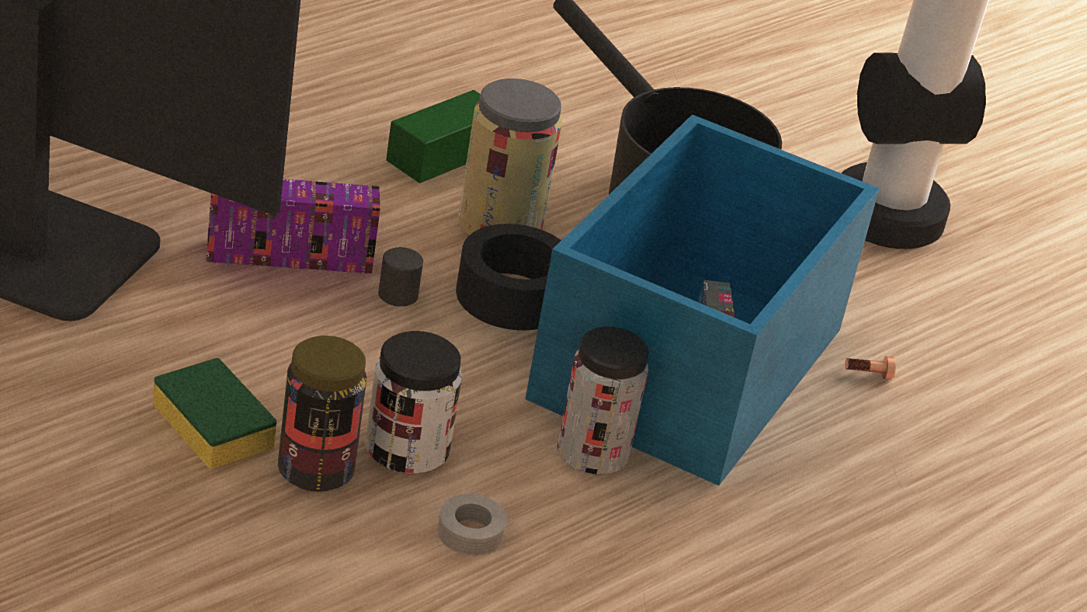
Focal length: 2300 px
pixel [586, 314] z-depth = 2.05 m
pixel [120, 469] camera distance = 1.97 m
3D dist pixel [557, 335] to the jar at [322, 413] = 0.26 m
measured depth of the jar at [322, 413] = 1.92 m
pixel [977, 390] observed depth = 2.25 m
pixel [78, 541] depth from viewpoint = 1.89 m
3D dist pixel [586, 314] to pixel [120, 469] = 0.43 m
